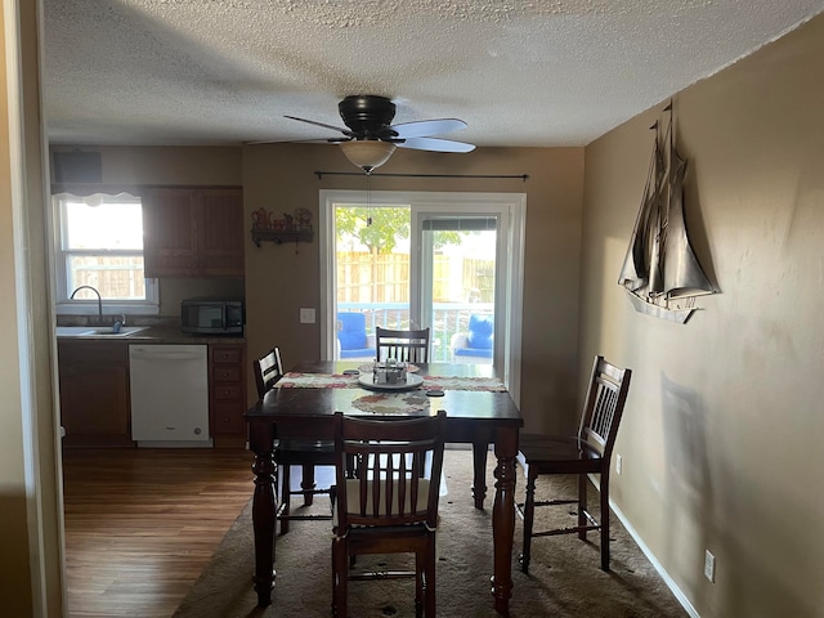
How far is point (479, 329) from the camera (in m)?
4.61
